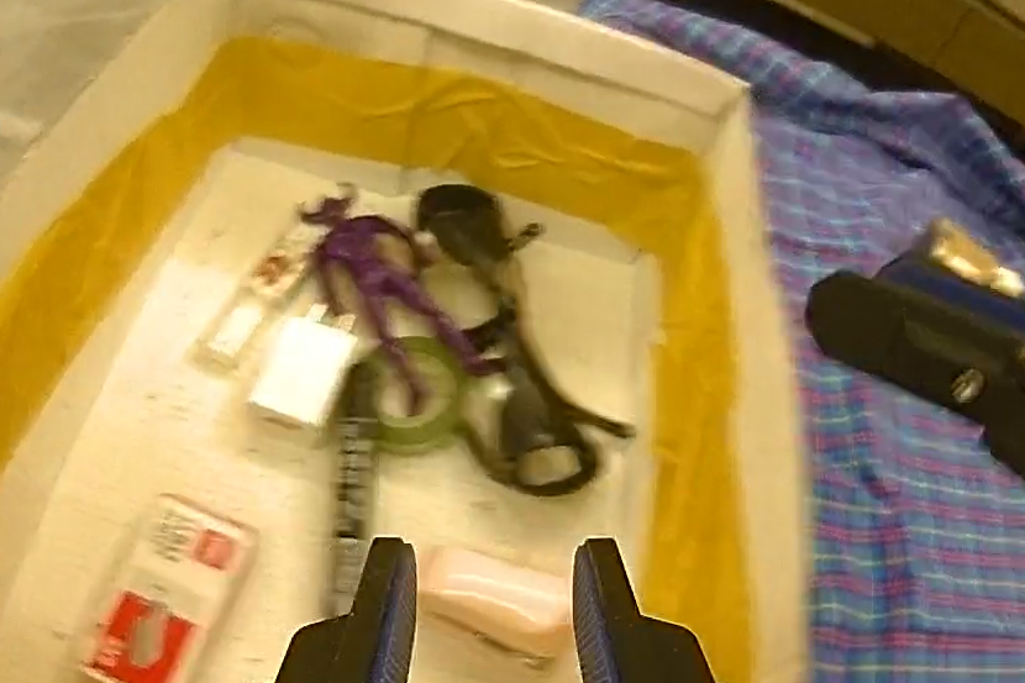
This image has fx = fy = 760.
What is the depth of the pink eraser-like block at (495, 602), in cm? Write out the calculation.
Actual size ≈ 2.7 cm
Edges: (487, 641), (505, 560)
Size in pixels = √((505 - 487)² + (641 - 560)²) = 83 px
Distance = focal length × actual size / size in pixels = 760 × 2.7 / 83 = 24.7 cm
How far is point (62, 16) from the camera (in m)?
0.396
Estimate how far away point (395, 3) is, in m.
0.278
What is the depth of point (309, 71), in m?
0.310
